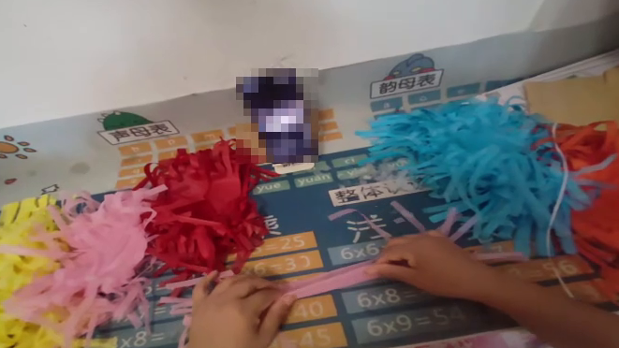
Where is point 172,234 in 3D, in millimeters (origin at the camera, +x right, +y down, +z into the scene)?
(-180, 105, 373)

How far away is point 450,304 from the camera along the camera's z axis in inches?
12.29

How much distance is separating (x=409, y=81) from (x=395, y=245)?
1.307 ft

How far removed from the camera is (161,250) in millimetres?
376

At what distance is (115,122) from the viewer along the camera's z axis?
52.0 cm

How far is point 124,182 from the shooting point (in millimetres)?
519

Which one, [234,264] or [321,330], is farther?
[234,264]

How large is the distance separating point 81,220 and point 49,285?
0.125 meters

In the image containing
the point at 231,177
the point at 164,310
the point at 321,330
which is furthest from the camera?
the point at 231,177

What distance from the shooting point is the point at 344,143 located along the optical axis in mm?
532

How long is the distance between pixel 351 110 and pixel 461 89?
20.5 centimetres

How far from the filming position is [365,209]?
416 mm

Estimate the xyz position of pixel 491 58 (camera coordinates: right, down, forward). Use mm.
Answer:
(299, -250, 536)

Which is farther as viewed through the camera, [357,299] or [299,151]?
[299,151]

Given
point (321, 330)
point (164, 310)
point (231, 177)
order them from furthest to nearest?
point (231, 177), point (164, 310), point (321, 330)

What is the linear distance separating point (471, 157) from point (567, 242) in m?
0.174

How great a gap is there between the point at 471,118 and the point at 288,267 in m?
0.385

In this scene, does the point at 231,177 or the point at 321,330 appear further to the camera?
the point at 231,177

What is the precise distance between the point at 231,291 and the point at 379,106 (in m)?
0.491

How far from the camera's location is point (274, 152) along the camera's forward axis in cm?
46.2

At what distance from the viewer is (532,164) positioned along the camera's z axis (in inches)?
15.12

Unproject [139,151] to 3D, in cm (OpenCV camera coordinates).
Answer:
(-32.7, -5.6, 57.6)

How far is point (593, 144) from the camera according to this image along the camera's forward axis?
0.395 metres
